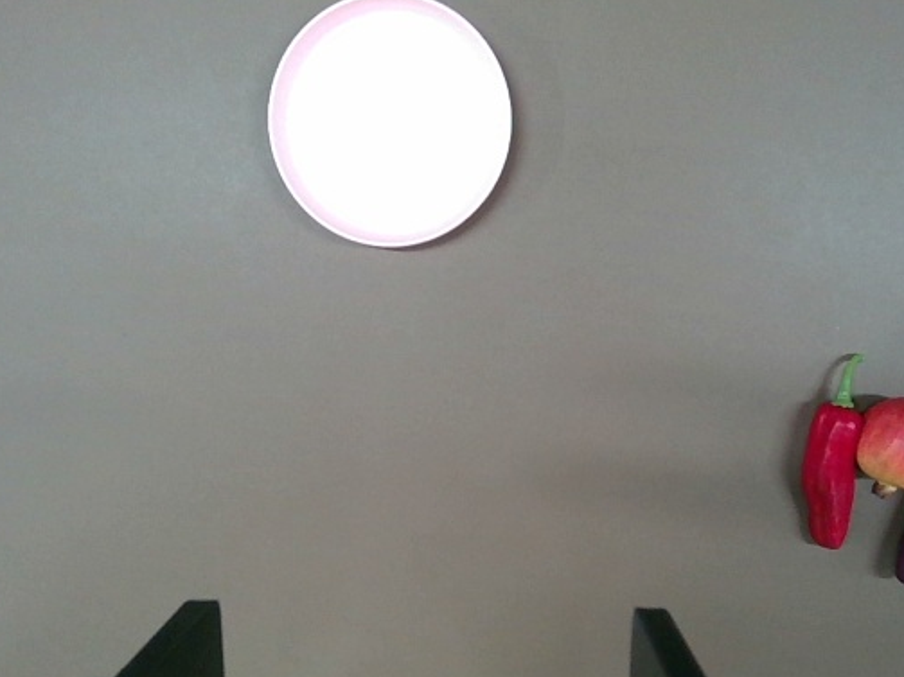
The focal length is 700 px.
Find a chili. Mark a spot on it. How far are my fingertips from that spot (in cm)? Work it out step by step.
Where the fingertips would meet: pixel (427, 647), depth ≈ 16.4 cm
Chili: pixel (829, 467), depth ≈ 58.7 cm
Forward = object depth − fingertip depth = 58.7 − 16.4 = 42.3 cm
Right of the fingertips ≈ 31.4 cm
Down from the fingertips ≈ 0.8 cm
Distance = √(forward² + right² + down²) = √(42.3² + 31.4² + 0.8²) = 52.7 cm
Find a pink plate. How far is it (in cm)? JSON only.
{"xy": [389, 117], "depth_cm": 57.8}
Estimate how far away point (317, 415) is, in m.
0.633
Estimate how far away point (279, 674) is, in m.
0.683
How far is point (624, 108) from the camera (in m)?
0.576
